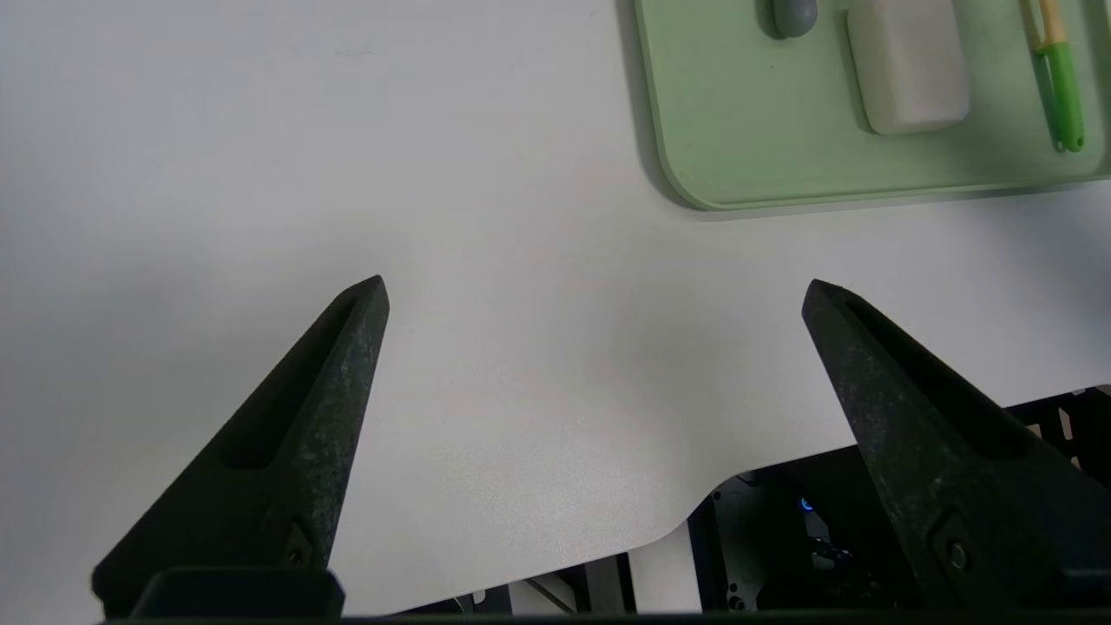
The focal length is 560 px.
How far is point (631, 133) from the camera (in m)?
0.303
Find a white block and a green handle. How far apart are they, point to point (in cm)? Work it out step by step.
White block: pixel (904, 36), depth ~ 32.5 cm
Green handle: pixel (1059, 55), depth ~ 38.6 cm
Gap across the image ~ 14.6 cm
Depth gap = 38.6 - 32.5 = 6.1 cm
Distance = sqrt(gap across the image**2 + depth gap**2) = sqrt(14.6**2 + 6.1**2) = 15.8 cm
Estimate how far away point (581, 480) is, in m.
0.277
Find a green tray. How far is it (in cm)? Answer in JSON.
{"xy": [769, 141], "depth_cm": 32.4}
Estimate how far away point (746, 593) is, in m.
0.419
